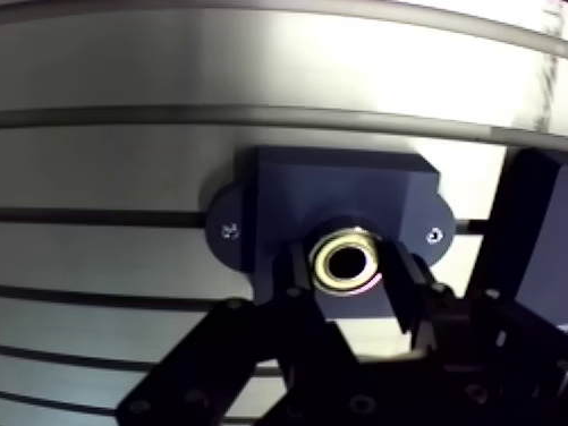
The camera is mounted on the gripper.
The scene depth at pixel x=433, y=83 is 17.8 centimetres.
Relative to the camera, the dark blue housing at x=337, y=195 sits at a depth of 17.3 centimetres.
The depth of pixel x=425, y=65 is 17.4 centimetres.
